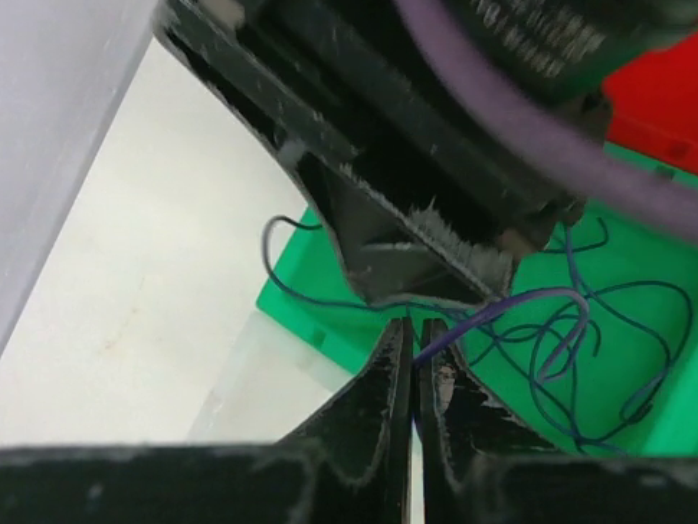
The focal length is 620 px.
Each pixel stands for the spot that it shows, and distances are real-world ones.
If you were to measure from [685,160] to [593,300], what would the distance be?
0.307 feet

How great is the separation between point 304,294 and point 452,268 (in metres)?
0.128

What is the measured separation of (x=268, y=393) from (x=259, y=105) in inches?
9.25

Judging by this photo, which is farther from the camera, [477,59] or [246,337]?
[246,337]

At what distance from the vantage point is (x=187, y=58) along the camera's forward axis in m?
0.131

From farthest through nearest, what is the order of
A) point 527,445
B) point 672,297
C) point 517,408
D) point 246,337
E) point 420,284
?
point 246,337, point 517,408, point 672,297, point 420,284, point 527,445

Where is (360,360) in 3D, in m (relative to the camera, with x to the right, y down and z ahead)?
(0.005, 0.038, 0.241)

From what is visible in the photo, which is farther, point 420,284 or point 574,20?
point 420,284

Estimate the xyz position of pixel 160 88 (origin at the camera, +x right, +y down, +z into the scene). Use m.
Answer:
(-0.127, -0.118, 0.440)

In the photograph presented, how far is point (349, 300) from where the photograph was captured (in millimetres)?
276

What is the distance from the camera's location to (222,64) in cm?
12.5

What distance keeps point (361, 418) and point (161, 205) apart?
1.174ft

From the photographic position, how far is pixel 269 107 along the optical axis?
129mm

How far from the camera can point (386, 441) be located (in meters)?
0.079

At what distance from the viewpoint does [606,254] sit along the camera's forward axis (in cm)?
27.2

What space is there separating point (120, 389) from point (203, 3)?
338 mm

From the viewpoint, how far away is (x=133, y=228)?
1.403 feet

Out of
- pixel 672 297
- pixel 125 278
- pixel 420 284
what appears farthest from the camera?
pixel 125 278

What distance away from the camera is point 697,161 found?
0.191 metres

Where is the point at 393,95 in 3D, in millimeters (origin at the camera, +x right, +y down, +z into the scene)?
(9, -32, 120)

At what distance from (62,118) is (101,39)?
0.061 m

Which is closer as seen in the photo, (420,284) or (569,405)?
(420,284)

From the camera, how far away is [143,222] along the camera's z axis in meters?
0.424
